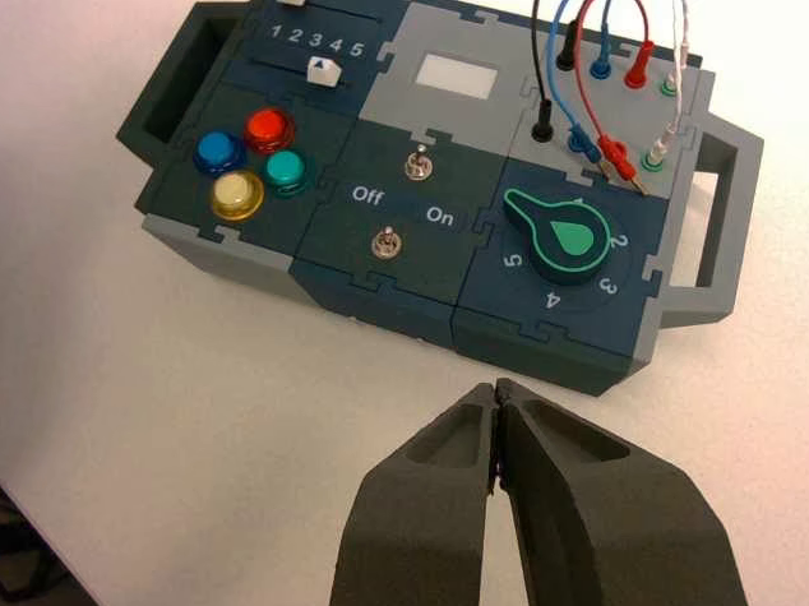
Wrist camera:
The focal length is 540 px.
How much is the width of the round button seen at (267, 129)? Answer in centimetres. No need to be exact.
My estimate is 3cm.
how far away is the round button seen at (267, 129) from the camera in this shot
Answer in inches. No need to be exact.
Depth: 13in.
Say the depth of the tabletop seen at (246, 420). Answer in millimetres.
Its depth is about 372mm.
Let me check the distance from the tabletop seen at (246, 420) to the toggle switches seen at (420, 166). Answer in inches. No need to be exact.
~8in
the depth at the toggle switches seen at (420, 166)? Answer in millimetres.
Looks like 328mm.
